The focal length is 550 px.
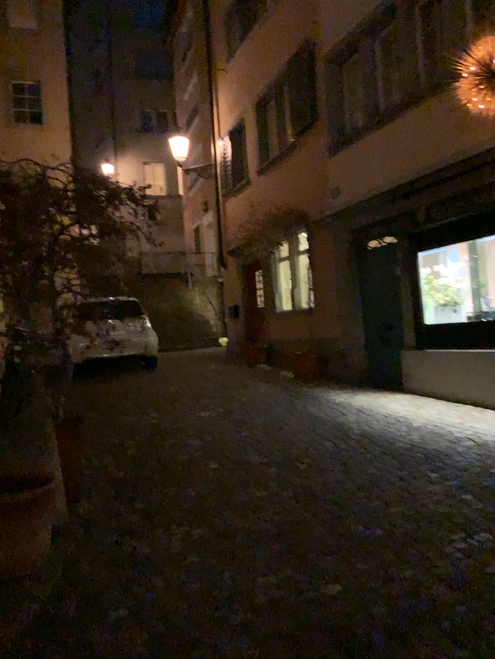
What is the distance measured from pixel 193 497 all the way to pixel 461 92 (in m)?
3.92

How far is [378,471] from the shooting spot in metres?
4.10

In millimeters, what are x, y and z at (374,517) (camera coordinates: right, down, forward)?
(765, 1173, 3289)

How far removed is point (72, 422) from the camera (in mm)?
3822

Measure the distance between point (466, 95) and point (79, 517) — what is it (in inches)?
174

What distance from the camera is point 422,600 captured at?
237cm

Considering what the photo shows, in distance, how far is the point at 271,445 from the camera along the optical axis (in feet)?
16.3

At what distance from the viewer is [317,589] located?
2.51 m

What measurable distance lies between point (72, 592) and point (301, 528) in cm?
130

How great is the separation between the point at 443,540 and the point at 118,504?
2.15 metres

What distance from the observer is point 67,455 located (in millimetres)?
3727

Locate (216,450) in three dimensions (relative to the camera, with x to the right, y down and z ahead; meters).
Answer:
(-0.27, 1.17, 4.97)

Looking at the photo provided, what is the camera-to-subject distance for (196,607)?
247cm

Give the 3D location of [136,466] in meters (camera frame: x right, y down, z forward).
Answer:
(-0.95, 1.24, 4.72)

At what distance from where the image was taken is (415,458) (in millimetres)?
4309

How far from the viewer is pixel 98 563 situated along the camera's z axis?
2.92m
